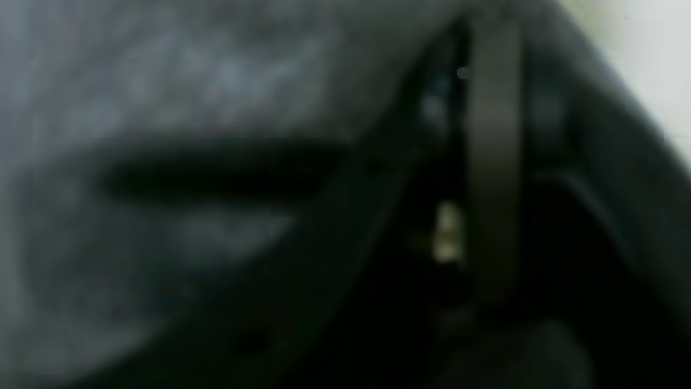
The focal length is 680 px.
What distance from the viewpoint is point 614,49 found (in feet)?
0.393

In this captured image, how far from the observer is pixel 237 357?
6.2cm

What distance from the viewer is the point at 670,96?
116 mm

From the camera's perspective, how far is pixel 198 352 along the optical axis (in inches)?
2.50

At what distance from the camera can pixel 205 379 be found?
6.0 cm

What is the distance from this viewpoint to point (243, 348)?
0.206 ft
